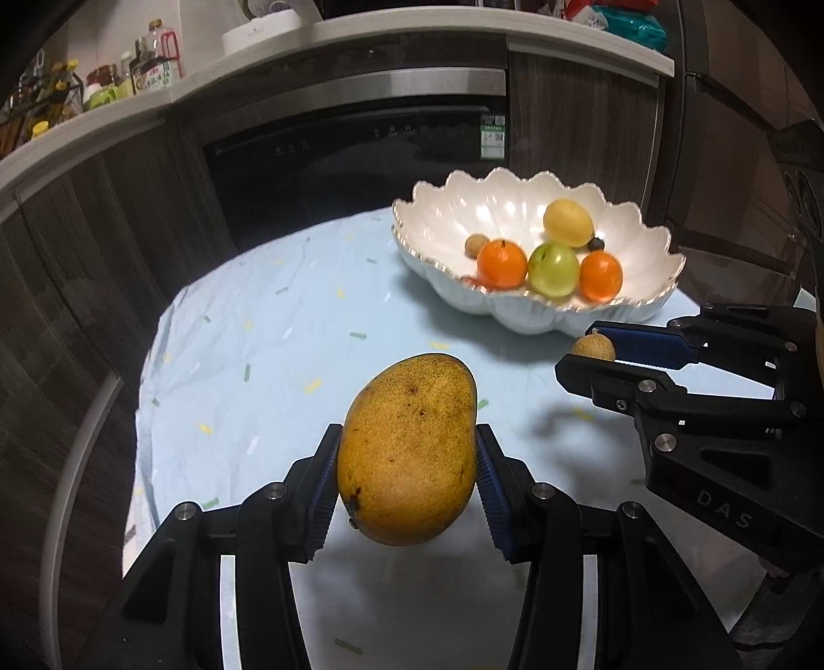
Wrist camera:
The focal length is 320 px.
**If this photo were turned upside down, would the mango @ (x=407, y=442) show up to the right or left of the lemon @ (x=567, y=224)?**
Right

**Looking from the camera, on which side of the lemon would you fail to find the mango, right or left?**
Right

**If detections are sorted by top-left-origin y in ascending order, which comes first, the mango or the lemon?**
The lemon

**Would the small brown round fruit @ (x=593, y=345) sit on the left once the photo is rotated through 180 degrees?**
Yes

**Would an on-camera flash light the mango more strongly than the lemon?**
Yes

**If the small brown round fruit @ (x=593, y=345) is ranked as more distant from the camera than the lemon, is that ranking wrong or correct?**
Wrong

